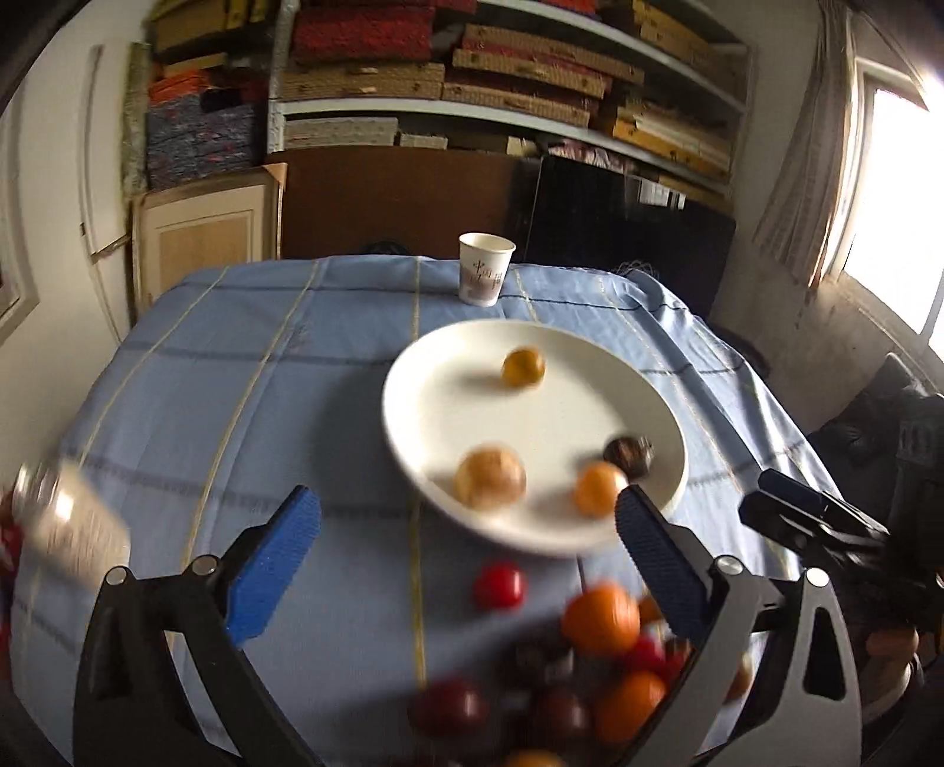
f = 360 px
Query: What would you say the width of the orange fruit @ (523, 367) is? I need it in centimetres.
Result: 4.1
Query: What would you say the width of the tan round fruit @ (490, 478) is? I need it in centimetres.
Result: 4.7
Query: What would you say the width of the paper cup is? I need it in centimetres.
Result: 6.1
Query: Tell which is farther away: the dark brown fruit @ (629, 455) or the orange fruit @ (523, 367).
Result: orange fruit
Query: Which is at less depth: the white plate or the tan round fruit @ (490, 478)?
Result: tan round fruit
